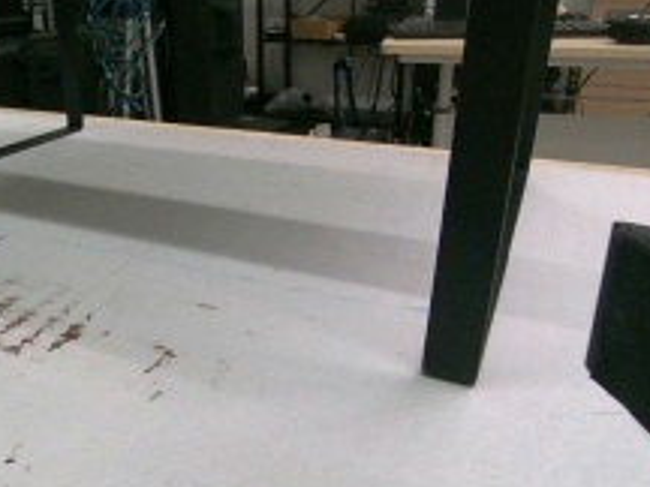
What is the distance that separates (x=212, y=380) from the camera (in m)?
0.18

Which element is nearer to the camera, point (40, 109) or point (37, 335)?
point (37, 335)

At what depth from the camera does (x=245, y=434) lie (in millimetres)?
166

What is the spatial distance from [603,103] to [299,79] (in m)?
1.62

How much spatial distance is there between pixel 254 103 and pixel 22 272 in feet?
9.82

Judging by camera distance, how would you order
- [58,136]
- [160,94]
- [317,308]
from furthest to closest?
1. [160,94]
2. [58,136]
3. [317,308]

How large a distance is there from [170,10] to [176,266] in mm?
2398

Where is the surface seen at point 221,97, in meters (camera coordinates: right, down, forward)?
(-0.410, -0.575, 2.520)

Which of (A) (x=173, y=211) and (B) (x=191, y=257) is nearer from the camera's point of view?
(B) (x=191, y=257)

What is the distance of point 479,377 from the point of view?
0.642 feet

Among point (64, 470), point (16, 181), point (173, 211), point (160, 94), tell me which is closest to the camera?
point (64, 470)

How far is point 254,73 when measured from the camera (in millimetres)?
3272

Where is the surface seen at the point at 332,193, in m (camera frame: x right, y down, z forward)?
(0.003, -0.026, 0.339)

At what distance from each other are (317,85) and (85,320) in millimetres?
3192

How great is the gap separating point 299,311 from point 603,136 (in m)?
1.56

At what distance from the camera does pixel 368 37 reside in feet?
9.51

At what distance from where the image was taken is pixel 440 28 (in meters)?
1.41

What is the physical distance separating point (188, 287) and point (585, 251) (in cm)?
15.9

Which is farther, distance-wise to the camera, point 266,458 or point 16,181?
point 16,181

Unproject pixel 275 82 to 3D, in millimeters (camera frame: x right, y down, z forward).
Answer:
(-262, -834, 3354)

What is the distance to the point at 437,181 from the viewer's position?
0.36 meters

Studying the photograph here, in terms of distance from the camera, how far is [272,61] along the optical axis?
332.2 centimetres

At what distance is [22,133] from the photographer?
44.8 centimetres
